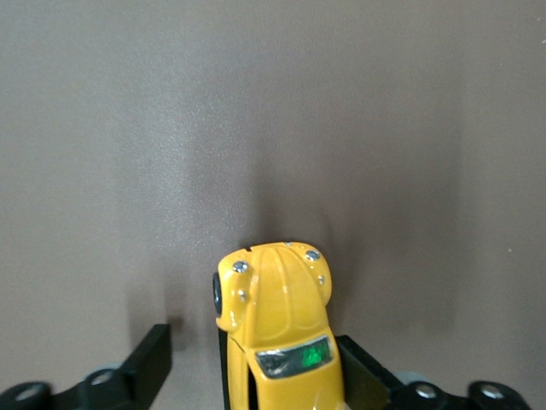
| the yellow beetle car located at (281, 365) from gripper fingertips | 0.052 m. |
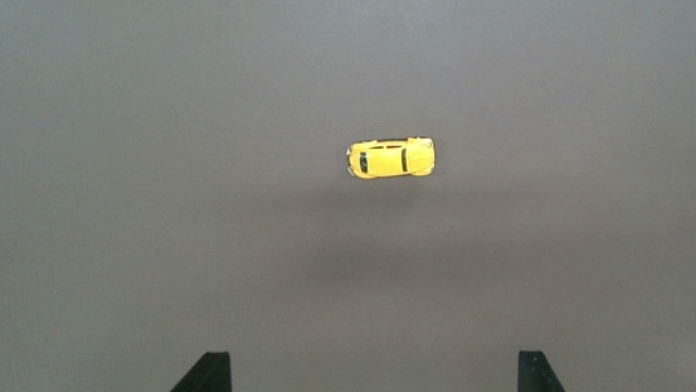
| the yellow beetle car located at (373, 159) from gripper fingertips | 0.440 m. |
